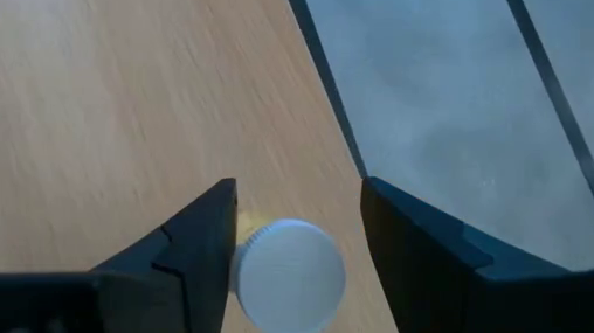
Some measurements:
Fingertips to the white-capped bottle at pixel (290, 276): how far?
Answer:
3.0 centimeters
